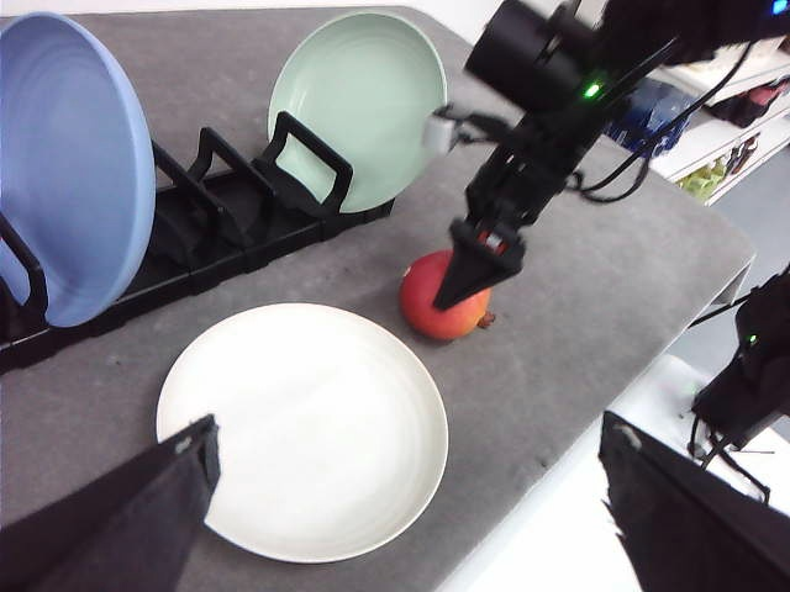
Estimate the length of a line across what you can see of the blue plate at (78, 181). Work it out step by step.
Real size ≈ 18.6 cm
Opposite edges: (77, 25), (77, 323)
Size in pixels = 323 - 25 = 298 px
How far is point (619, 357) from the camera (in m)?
0.584
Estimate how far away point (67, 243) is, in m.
0.407
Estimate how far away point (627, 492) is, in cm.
11.0
